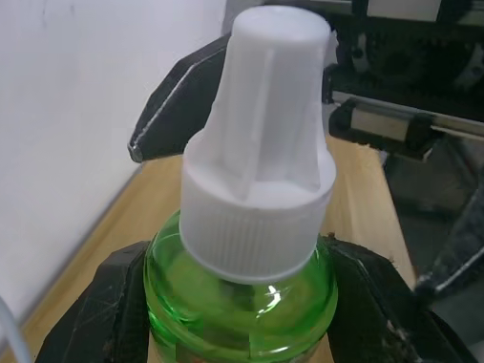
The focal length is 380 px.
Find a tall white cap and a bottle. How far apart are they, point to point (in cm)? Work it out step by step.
Tall white cap: at (259, 171), depth ~ 5.8 cm
Bottle: at (240, 286), depth ~ 6.8 cm
Gap in the image plane ~ 1.9 cm
Depth gap = 6.8 - 5.8 = 1.0 cm
Total distance = sqrt(gap in the image plane**2 + depth gap**2) = sqrt(1.9**2 + 1.0**2) = 2.1 cm
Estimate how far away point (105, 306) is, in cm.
6.7
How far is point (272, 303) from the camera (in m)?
0.069
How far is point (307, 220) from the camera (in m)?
0.061
